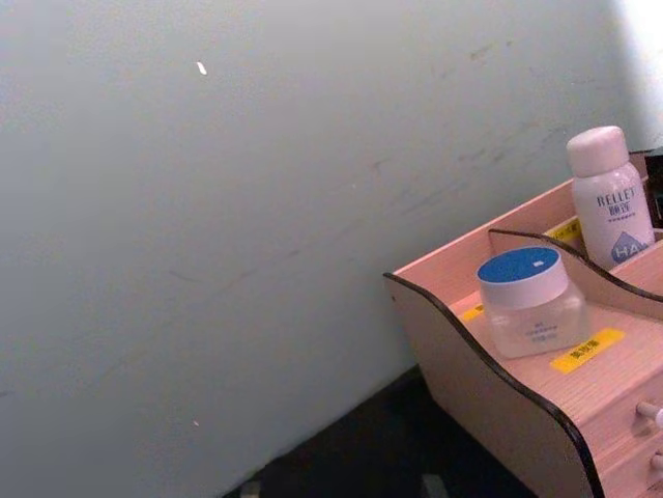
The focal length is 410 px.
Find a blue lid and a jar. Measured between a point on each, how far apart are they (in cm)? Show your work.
Blue lid: pixel (516, 265), depth ≈ 34.7 cm
Jar: pixel (535, 306), depth ≈ 33.4 cm
Gap across the image ≈ 3.5 cm
Depth gap = 34.7 - 33.4 = 1.3 cm
Straight-line distance = √(gap across the image² + depth gap²) = √(3.5² + 1.3²) = 3.7 cm
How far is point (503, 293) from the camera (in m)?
0.338
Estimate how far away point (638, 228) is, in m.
0.368
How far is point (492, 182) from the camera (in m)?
0.498
